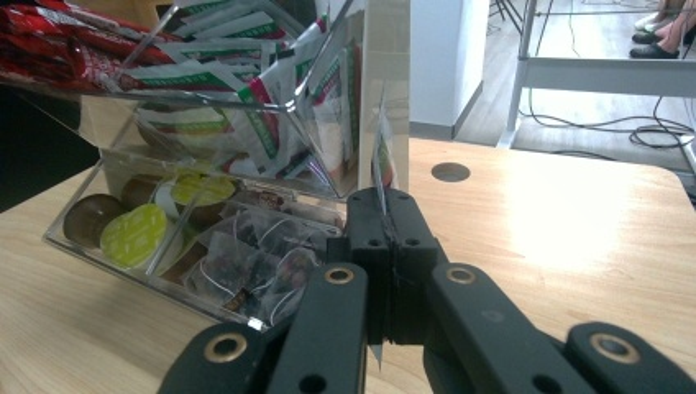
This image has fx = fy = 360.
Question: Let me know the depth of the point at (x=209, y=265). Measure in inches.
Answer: 9.7 in.

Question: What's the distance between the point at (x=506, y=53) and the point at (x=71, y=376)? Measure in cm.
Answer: 359.1 cm.

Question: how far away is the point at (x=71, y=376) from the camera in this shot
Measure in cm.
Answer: 28.0 cm.

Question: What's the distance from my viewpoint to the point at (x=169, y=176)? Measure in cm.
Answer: 32.7 cm.

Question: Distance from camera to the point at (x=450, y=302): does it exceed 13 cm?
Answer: No.

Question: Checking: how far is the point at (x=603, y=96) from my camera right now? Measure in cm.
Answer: 222.2 cm.

